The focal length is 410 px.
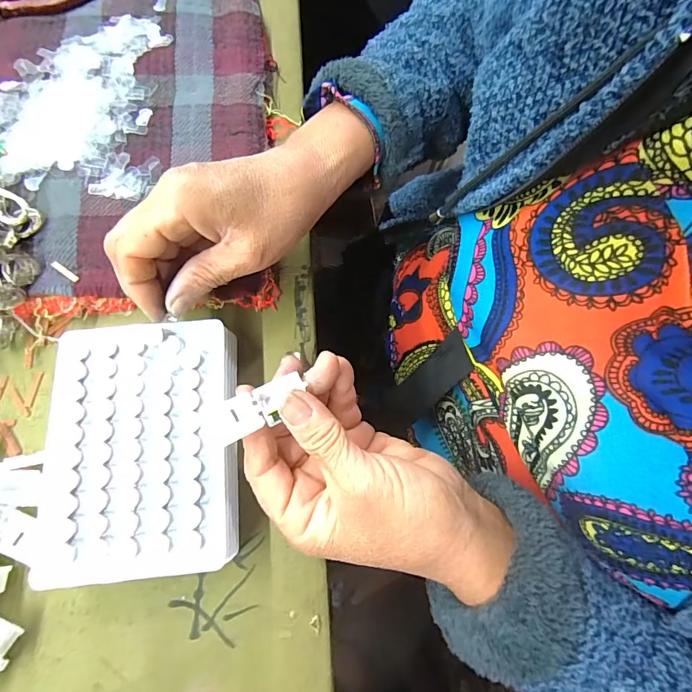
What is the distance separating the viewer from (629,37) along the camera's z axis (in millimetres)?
154

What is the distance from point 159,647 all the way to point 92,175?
0.973 feet

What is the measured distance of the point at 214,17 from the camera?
1.052ft

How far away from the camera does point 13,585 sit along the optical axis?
0.756 ft

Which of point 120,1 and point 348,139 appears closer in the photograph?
point 348,139

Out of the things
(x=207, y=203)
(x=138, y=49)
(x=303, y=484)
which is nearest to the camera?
(x=207, y=203)

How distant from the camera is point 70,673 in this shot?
22.3 centimetres

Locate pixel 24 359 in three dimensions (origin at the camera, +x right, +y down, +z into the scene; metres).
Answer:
(-0.208, 0.008, 0.259)

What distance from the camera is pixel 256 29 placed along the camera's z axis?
0.323m

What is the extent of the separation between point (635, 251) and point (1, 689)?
379 mm

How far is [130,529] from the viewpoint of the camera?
0.212 m

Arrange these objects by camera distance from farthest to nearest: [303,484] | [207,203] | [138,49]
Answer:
[138,49], [303,484], [207,203]

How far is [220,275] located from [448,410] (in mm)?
220

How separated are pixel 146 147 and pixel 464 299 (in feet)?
0.830

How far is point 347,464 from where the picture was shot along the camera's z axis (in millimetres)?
197

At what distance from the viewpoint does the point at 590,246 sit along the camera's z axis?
19.6 centimetres

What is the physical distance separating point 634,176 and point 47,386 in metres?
0.336

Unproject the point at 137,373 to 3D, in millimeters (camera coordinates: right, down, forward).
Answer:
(-120, 15, 232)

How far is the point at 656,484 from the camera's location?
197 millimetres

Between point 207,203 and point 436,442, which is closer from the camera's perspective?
point 207,203

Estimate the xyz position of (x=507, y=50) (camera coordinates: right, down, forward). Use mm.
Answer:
(79, -146, 194)

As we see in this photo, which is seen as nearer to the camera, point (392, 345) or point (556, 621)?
point (556, 621)

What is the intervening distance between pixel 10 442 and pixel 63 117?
231 mm
